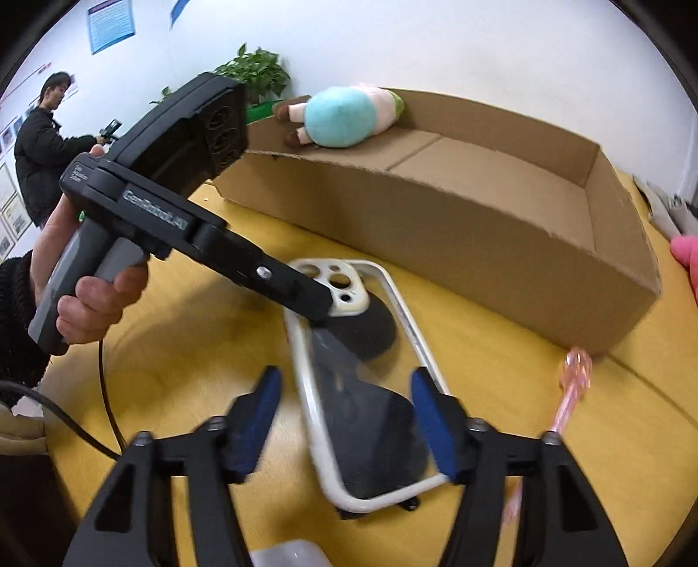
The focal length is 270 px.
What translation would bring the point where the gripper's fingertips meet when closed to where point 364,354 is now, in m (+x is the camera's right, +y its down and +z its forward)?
(0.010, -0.006, 0.015)

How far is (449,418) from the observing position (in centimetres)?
8.3

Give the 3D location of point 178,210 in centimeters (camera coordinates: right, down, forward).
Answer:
(-7.3, -3.9, 9.8)

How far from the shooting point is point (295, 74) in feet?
3.163

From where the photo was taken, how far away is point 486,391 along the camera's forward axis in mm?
137

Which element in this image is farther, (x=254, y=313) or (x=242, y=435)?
(x=254, y=313)

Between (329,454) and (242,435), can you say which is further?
(329,454)

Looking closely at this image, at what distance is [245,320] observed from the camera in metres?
0.197

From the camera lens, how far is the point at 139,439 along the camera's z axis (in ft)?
0.204

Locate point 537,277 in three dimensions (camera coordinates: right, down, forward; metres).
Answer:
(0.117, -0.012, 0.132)

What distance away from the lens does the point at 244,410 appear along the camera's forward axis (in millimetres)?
84

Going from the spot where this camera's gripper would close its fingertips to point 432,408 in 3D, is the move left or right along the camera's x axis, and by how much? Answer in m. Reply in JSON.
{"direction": "right", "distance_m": 0.032}

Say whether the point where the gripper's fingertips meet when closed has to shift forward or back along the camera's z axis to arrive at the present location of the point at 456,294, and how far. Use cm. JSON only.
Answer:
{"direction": "forward", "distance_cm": 6.0}

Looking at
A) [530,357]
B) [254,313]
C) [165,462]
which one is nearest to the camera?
[165,462]

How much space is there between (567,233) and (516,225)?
17.9 cm

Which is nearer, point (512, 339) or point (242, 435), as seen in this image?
point (242, 435)

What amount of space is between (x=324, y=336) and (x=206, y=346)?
0.104 meters

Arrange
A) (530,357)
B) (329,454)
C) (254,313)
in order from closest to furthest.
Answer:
(329,454), (530,357), (254,313)

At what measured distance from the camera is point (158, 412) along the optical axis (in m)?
0.149

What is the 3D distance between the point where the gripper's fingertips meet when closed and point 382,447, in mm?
42

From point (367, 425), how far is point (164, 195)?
0.142m

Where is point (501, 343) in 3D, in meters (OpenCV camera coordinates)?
(0.105, 0.030, 0.156)

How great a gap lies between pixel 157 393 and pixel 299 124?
1.406 ft

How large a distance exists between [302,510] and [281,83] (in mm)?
1521

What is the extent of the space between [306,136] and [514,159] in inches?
13.49

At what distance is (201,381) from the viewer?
164 mm

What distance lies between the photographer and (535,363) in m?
0.142
